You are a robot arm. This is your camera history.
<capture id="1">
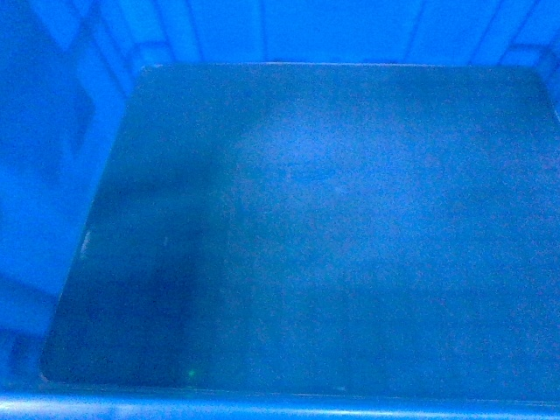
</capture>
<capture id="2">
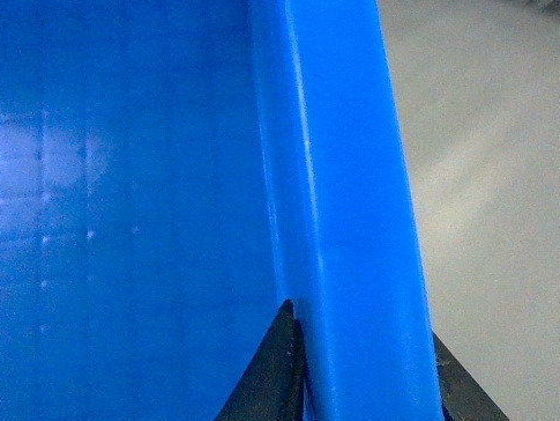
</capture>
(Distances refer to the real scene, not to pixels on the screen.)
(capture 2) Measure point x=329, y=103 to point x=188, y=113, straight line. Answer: The estimated distance from point x=188, y=113 to point x=329, y=103 is 0.174 metres.
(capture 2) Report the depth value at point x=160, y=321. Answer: The distance from the camera to point x=160, y=321 is 0.211 metres.
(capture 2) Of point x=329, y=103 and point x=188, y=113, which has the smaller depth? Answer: Of point x=329, y=103 and point x=188, y=113, nearest the camera position is point x=329, y=103.
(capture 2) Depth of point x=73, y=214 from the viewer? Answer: The camera sees point x=73, y=214 at a depth of 0.223 metres.
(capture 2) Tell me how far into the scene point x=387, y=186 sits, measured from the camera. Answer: The range from the camera to point x=387, y=186 is 0.068 metres.
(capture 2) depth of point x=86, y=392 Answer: The z-distance from the camera to point x=86, y=392 is 0.204 metres.
